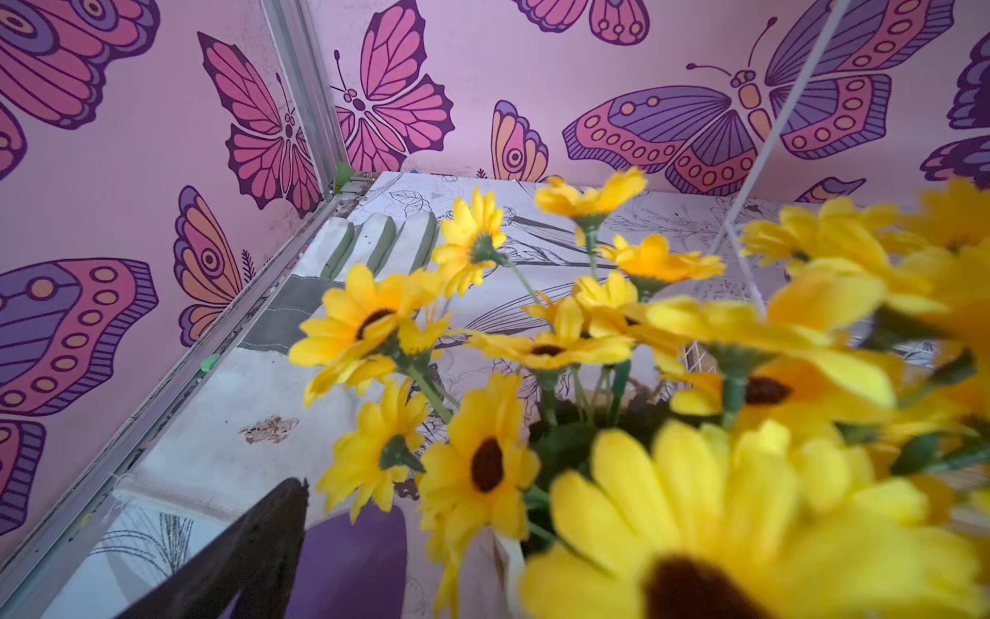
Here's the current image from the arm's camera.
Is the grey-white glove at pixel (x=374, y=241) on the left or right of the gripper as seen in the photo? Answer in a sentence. From the hand's current position, the grey-white glove at pixel (x=374, y=241) is to the left.
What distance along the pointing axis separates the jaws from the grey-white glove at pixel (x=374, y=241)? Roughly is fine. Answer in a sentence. The along-axis distance from the fingertips to the grey-white glove at pixel (x=374, y=241) works out to 25 cm.
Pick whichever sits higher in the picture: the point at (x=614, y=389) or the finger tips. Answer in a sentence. In the picture, the point at (x=614, y=389) appears higher than the finger tips.
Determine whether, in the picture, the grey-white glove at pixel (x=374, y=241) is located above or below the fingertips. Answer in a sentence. In the picture, the grey-white glove at pixel (x=374, y=241) is above the fingertips.
